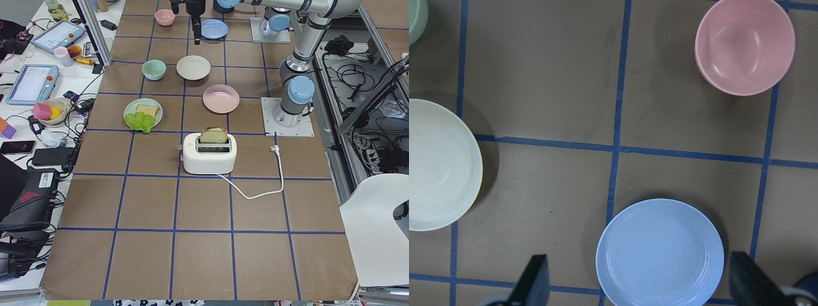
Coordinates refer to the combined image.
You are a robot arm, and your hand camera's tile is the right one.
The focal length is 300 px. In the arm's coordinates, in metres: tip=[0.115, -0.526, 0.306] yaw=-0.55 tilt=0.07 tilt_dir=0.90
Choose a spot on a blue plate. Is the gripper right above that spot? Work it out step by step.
Blue plate: pixel (660, 253)
Where the gripper would land: (621, 181)
Error right in the image ≈ 0.060 m
Error up in the image ≈ -0.119 m
Image right, in the arm's axes = (cos(yaw), sin(yaw)) = (cos(-0.55), sin(-0.55)) = (0.853, -0.523)
Image up, in the arm's axes = (-sin(yaw), cos(yaw)) = (0.523, 0.853)
Move = error right × image right + error up × image up = 0.060 × (0.853, -0.523) + (-0.119) × (0.523, 0.853) = (-0.011, -0.133) m
New position = tip + move = (0.115, -0.526) + (-0.011, -0.133) = (0.104, -0.659) m
Distance to move = √((-0.011)² + (-0.133)²) = 0.133 m
Lined up (within 0.02 m)? 0.133 ≥ 0.02, so no
